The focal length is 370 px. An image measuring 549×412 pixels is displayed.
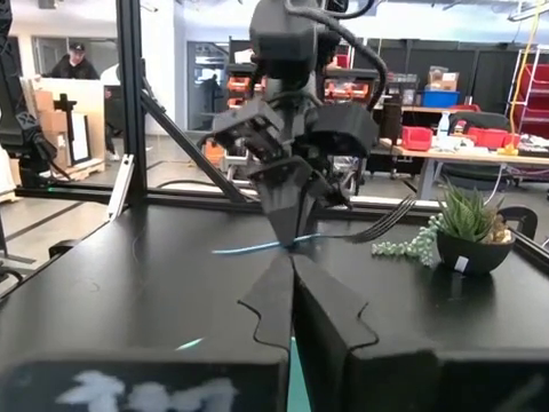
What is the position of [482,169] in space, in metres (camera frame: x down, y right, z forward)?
(-0.270, 1.546, 2.845)

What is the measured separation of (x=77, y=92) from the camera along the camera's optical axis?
342.2 cm

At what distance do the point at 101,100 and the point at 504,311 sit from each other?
376.5cm

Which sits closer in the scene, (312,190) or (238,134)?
(238,134)

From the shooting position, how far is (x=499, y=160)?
2180 millimetres

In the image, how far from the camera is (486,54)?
376.1 centimetres

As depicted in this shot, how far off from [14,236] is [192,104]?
2.72 m

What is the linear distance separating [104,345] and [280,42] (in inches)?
12.96

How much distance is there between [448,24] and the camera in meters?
4.01

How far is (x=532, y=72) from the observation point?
3.64 meters

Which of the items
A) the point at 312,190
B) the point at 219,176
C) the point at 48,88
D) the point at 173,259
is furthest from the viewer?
the point at 48,88

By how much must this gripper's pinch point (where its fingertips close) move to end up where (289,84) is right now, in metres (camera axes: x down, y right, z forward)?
(-0.143, 0.011, 0.269)

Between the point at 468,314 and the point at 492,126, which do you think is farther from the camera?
the point at 492,126

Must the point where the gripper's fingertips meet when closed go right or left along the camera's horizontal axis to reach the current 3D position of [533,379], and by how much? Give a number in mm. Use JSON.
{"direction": "right", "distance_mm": 21}

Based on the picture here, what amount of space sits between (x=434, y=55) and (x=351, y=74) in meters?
2.11

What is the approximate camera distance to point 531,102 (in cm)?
371.8

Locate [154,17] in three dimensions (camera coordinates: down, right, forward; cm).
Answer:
(-230.2, -146.8, 442.3)

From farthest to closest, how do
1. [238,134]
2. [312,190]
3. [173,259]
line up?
[173,259] → [312,190] → [238,134]

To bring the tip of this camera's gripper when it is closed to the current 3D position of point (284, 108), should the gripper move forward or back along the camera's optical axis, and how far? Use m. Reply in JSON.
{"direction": "forward", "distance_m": 0.266}

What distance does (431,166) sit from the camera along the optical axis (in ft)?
8.82

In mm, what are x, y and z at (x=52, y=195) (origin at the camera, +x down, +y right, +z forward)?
(-24, -490, 780)

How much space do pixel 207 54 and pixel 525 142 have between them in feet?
11.62

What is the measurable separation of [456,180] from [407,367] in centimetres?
319.8

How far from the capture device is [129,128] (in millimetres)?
730

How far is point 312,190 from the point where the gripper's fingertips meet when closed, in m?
0.26

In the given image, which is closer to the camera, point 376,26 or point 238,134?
point 238,134

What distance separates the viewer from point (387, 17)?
403.3cm
